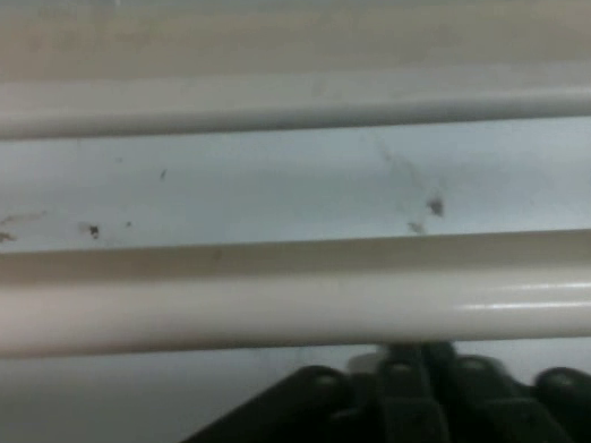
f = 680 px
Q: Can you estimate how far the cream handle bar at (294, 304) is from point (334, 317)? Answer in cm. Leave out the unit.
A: 0.8
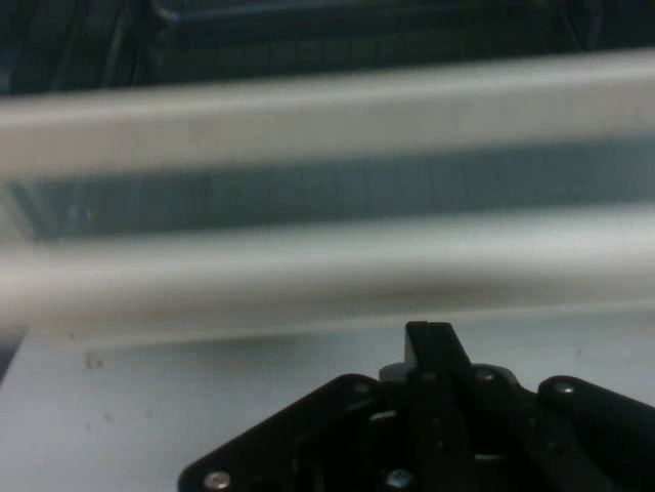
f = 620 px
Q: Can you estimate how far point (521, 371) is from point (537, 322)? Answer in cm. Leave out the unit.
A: 4.2
